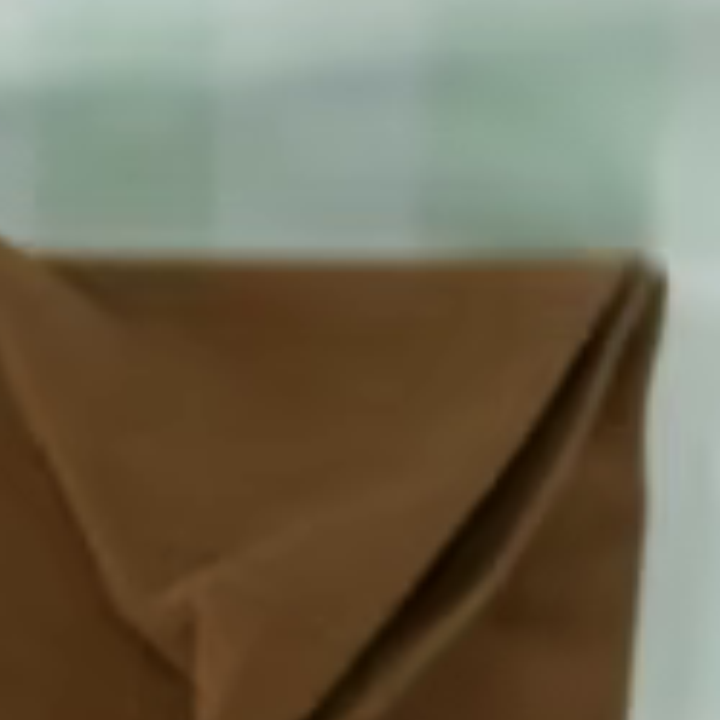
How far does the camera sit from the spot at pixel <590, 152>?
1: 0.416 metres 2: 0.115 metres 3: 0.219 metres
3

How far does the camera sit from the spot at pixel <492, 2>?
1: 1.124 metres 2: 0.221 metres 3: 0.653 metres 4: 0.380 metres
2

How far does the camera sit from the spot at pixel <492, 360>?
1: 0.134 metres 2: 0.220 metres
2

